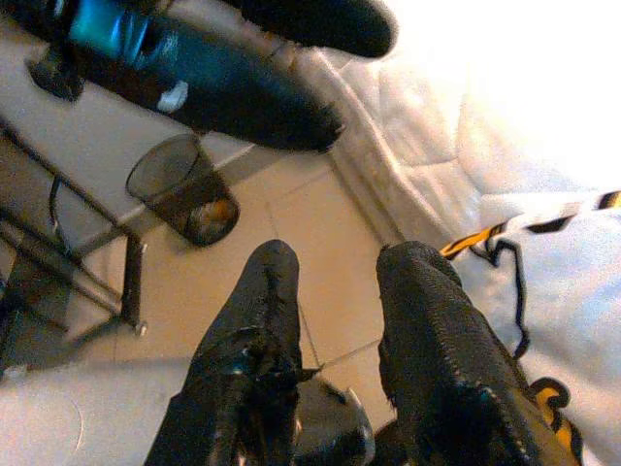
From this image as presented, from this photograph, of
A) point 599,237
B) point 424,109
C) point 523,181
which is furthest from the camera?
point 424,109

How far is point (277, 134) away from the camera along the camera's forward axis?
0.355 ft

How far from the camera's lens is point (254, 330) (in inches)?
2.60

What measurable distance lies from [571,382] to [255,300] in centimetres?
22.3

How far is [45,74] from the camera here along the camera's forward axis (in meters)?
0.097

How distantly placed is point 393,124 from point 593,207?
0.681 ft

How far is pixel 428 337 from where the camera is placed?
0.212 ft

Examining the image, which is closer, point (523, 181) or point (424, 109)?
point (523, 181)

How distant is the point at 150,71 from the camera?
0.089 m

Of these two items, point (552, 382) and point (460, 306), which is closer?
point (460, 306)

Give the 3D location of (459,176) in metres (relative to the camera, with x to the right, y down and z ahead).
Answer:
(0.113, -0.041, 0.299)

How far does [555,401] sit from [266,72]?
23.5cm

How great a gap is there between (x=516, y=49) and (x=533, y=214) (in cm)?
13.1

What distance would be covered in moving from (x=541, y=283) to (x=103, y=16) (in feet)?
0.805

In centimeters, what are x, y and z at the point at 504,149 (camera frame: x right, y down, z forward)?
(13.1, -5.4, 26.5)

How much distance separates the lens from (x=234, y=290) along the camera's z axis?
8.0cm

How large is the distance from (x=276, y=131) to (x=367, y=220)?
0.916 metres

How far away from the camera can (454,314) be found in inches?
2.62

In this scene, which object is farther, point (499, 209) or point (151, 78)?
point (499, 209)

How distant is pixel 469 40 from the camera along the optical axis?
0.322 meters

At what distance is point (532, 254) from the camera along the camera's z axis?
23.7cm

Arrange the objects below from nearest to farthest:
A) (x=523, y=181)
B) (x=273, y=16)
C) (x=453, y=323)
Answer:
(x=453, y=323), (x=273, y=16), (x=523, y=181)

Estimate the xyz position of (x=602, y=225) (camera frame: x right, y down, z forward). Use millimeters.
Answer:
(154, -2, 207)
